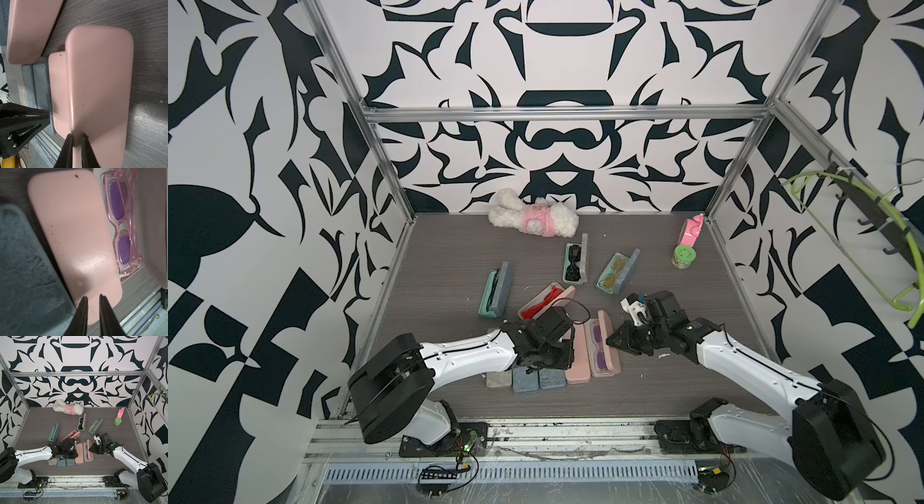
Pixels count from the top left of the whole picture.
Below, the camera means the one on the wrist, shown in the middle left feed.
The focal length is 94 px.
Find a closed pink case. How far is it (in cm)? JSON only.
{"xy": [72, 233], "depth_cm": 8.7}
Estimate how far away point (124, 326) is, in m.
0.203
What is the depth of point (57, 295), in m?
0.085
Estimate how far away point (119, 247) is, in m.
0.157
